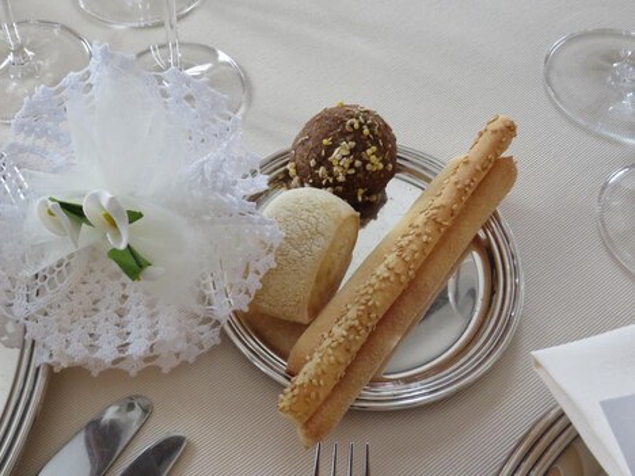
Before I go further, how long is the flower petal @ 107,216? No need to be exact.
about 30 mm

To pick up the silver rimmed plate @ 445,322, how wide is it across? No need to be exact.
about 141 mm

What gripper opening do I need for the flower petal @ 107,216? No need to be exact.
about 16 mm

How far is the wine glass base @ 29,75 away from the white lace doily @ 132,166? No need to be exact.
about 222 mm

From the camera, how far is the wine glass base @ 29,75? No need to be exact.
about 792 mm

